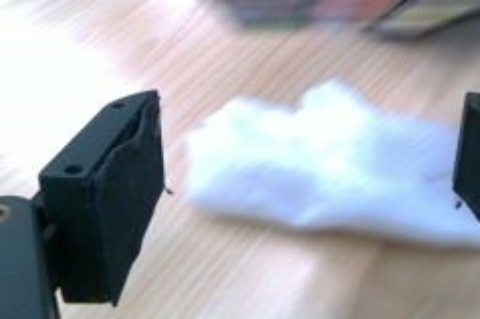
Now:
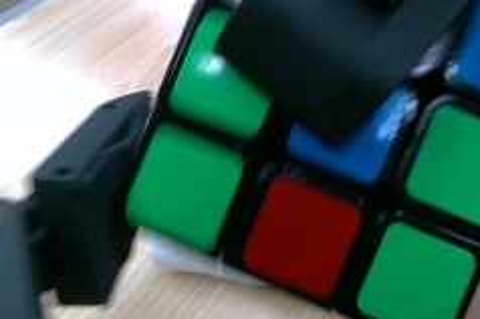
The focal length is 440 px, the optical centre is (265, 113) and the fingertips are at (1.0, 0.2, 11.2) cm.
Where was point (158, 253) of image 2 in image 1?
[202, 195]
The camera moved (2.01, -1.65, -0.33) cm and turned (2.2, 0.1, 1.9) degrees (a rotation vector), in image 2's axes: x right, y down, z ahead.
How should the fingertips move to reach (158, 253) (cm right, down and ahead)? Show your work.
In image 1: (202, 195)
Lens distortion: small
Corrected for the turn = (202, 195) rotated by (-2.2, -0.1, -1.9) degrees = (204, 215)
Disparity in x = 204 - 158 = 46 px
Pixels from centre = 204 - 265 = -61 px
Depth = (focal length × move right - pixels from centre × move ahead) / disparity = (440 × 2.01 - (-61) × (-0.33)) / 46 = (884.4 - 20.13) / 46 = 864.27 / 46 = 18.8 cm
Right of the camera = (x - centre x) × depth / focal length = (158 - 265) × 18.8 / 440 = -4.6 cm
Down from the camera = (y - centre y) × depth / focal length = (253 - 113) × 18.8 / 440 = 6.0 cm
From the fingertips = (right, down, depth) - fingertips = (-4.6, 6.0, 18.8) - (1.0, 0.2, 11.2) = (-5.6, 5.8, 7.6) cm
Between the fingers? no
